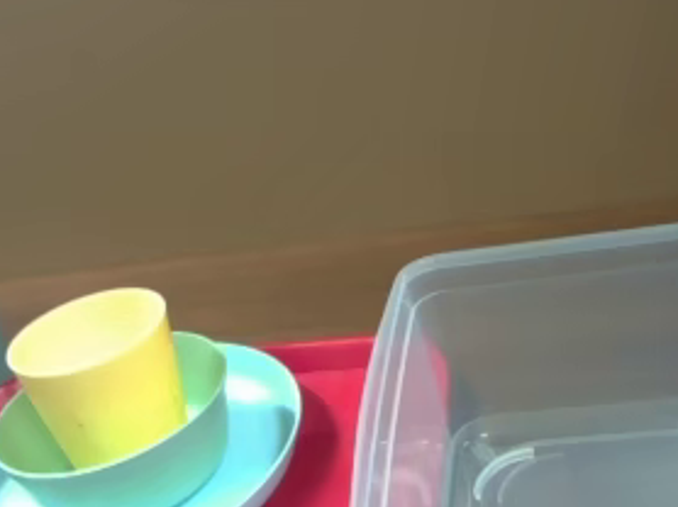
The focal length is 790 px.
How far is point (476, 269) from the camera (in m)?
0.339
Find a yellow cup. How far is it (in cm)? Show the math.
Position in the image: (93, 357)
Edges: (34, 404), (173, 348)
Size in the image = √((173 − 34)² + (404 − 348)²) = 150 px
Real size ≈ 6.4 cm
Distance = focal length × real size ÷ size in the image = 790 × 6.4 ÷ 150 = 33.7 cm
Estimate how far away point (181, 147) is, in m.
0.632
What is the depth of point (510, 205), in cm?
61.8
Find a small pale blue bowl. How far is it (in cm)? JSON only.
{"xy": [103, 498], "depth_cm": 35.2}
